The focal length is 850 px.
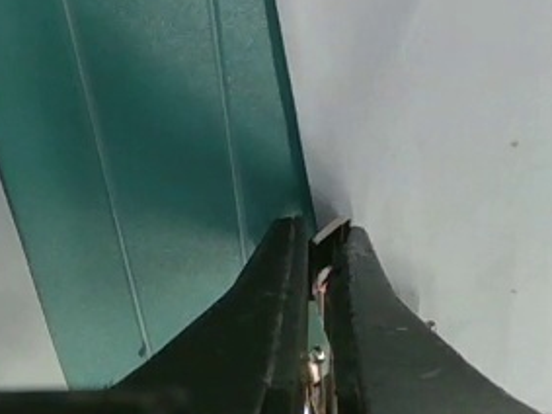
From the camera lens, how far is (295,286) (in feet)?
0.370

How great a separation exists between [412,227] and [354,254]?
0.134 feet

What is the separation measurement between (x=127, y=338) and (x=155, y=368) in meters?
0.066

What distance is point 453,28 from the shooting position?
5.51 inches

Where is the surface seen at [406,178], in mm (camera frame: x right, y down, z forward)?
(24, -5, 156)

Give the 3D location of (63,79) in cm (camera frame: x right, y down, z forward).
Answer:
(-3.0, -1.8, 11.9)

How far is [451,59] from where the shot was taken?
5.67 inches

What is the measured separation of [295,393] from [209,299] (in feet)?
0.228

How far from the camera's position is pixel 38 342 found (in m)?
0.144

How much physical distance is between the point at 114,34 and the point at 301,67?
31mm

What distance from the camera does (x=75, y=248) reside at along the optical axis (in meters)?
0.136

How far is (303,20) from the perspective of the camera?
0.422 ft

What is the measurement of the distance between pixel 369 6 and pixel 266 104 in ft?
0.074

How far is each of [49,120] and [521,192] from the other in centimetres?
9.6

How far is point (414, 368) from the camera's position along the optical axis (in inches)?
3.35

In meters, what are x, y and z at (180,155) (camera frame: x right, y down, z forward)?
(-0.015, -0.008, 0.134)

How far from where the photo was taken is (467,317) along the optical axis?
18.6 cm

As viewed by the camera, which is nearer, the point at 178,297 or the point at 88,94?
the point at 88,94

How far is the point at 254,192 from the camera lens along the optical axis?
145mm
